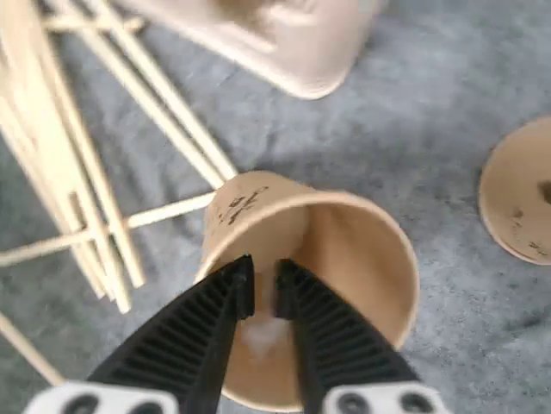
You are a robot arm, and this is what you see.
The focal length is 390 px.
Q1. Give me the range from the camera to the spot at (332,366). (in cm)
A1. Approximately 8.7 cm.

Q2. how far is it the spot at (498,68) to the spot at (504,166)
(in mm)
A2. Best guess: 51 mm.

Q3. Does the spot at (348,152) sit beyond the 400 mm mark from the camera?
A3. Nope.

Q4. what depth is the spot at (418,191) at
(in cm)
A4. The spot at (418,191) sits about 20.3 cm away.

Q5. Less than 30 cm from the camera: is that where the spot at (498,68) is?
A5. Yep.

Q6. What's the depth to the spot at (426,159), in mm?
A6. About 201 mm from the camera.

